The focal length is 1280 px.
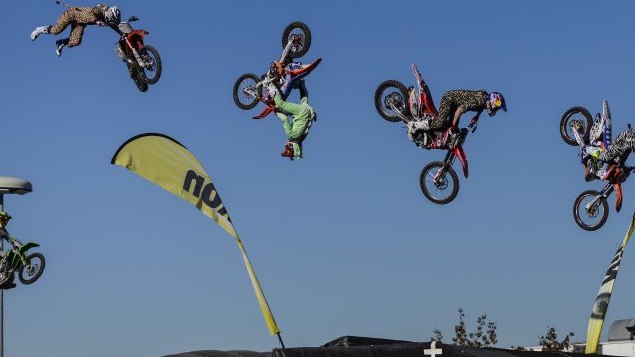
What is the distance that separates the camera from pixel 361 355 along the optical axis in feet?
54.4

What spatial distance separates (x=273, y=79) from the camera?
21891 millimetres

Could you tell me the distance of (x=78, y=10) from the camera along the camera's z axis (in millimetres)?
21687

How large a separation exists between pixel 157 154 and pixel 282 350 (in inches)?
176

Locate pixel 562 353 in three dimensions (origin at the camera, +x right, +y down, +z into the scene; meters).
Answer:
(3.65, 2.61, 19.00)

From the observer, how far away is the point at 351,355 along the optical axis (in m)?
16.6

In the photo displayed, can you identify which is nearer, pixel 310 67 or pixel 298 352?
pixel 298 352

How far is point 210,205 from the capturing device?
20201 mm

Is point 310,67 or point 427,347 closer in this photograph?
point 427,347

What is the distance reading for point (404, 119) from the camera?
22658 mm

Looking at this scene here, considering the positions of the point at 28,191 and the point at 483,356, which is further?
the point at 28,191

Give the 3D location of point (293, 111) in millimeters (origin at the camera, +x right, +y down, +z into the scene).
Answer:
(-406, -1132, 21547)

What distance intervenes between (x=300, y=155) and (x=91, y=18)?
425 centimetres

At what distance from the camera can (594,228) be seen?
80.5 feet

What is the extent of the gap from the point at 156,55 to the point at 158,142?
7.99 feet

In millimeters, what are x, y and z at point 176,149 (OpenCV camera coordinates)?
(-2208, -454, 19967)

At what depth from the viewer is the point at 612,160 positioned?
23411 millimetres

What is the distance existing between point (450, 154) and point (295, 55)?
10.9 ft

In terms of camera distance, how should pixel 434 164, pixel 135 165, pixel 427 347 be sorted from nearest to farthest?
pixel 427 347, pixel 135 165, pixel 434 164

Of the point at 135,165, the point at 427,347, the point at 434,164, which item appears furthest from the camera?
the point at 434,164

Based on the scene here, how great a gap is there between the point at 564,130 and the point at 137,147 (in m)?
9.00

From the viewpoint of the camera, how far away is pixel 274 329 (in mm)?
19873

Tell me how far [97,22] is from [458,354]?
30.7 feet
